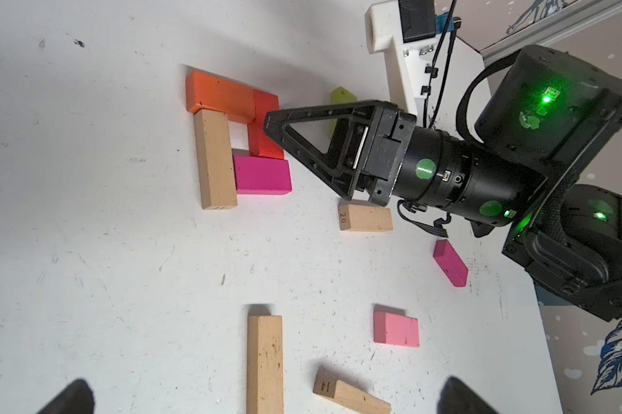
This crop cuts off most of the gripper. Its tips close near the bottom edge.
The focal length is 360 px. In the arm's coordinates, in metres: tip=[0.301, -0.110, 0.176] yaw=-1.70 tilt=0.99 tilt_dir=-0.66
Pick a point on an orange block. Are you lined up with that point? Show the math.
Orange block: pixel (218, 94)
Spot straight below the gripper: (102, 357)
Gap right in the picture ≈ 0.061 m
Gap up in the picture ≈ 0.188 m
Picture right, in the arm's axes = (cos(yaw), sin(yaw)) = (cos(-1.70), sin(-1.70)) = (-0.129, -0.992)
Picture up, in the arm's axes = (-sin(yaw), cos(yaw)) = (0.992, -0.129)
Move = gap right × picture right + gap up × picture up = 0.061 × (-0.129, -0.992) + 0.188 × (0.992, -0.129) = (0.179, -0.085) m
Goal = tip + move = (0.301, -0.110) + (0.179, -0.085) = (0.480, -0.195) m
Length of the move = √(0.179² + (-0.085)²) = 0.198 m
Lined up (within 0.02 m)? 0.198 ≥ 0.02, so no
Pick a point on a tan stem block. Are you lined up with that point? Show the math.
Tan stem block: pixel (213, 160)
Spot straight below the gripper: (102, 357)
Gap right in the picture ≈ 0.060 m
Gap up in the picture ≈ 0.133 m
Picture right, in the arm's axes = (cos(yaw), sin(yaw)) = (cos(-1.70), sin(-1.70)) = (-0.129, -0.992)
Picture up, in the arm's axes = (-sin(yaw), cos(yaw)) = (0.992, -0.129)
Move = gap right × picture right + gap up × picture up = 0.060 × (-0.129, -0.992) + 0.133 × (0.992, -0.129) = (0.124, -0.077) m
Goal = tip + move = (0.301, -0.110) + (0.124, -0.077) = (0.425, -0.187) m
Length of the move = √(0.124² + (-0.077)²) = 0.146 m
Lined up (within 0.02 m)? 0.146 ≥ 0.02, so no
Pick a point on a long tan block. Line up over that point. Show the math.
Long tan block: pixel (263, 371)
Spot straight below the gripper: (102, 357)
Gap right in the picture ≈ 0.113 m
Gap up in the picture ≈ -0.014 m
Picture right, in the arm's axes = (cos(yaw), sin(yaw)) = (cos(-1.70), sin(-1.70)) = (-0.129, -0.992)
Picture up, in the arm's axes = (-sin(yaw), cos(yaw)) = (0.992, -0.129)
Move = gap right × picture right + gap up × picture up = 0.113 × (-0.129, -0.992) + (-0.014) × (0.992, -0.129) = (-0.028, -0.110) m
Goal = tip + move = (0.301, -0.110) + (-0.028, -0.110) = (0.273, -0.220) m
Length of the move = √((-0.028)² + (-0.110)²) = 0.114 m
Lined up already (within 0.02 m)? 0.114 ≥ 0.02, so no
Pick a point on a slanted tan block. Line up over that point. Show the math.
Slanted tan block: pixel (352, 391)
Spot straight below the gripper: (102, 357)
Gap right in the picture ≈ 0.199 m
Gap up in the picture ≈ -0.033 m
Picture right, in the arm's axes = (cos(yaw), sin(yaw)) = (cos(-1.70), sin(-1.70)) = (-0.129, -0.992)
Picture up, in the arm's axes = (-sin(yaw), cos(yaw)) = (0.992, -0.129)
Move = gap right × picture right + gap up × picture up = 0.199 × (-0.129, -0.992) + (-0.033) × (0.992, -0.129) = (-0.058, -0.193) m
Goal = tip + move = (0.301, -0.110) + (-0.058, -0.193) = (0.243, -0.303) m
Length of the move = √((-0.058)² + (-0.193)²) = 0.202 m
Lined up already (within 0.02 m)? 0.202 ≥ 0.02, so no
